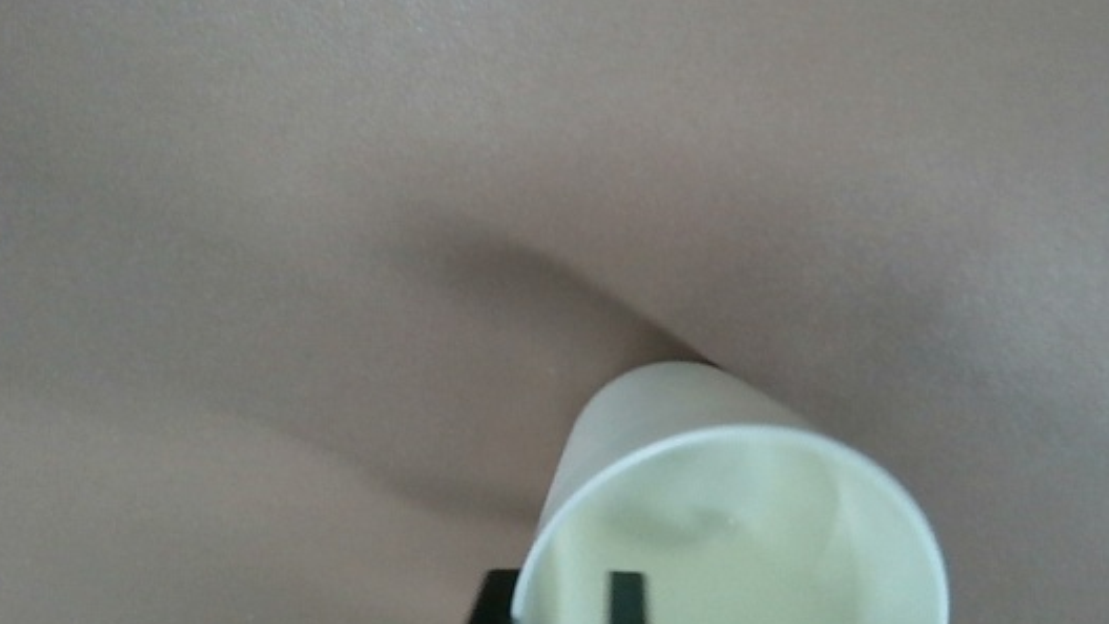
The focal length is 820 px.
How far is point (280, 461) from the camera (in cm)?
21.8
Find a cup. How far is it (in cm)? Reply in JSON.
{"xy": [790, 562], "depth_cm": 19.9}
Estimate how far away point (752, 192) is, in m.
0.205
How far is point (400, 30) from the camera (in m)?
0.190
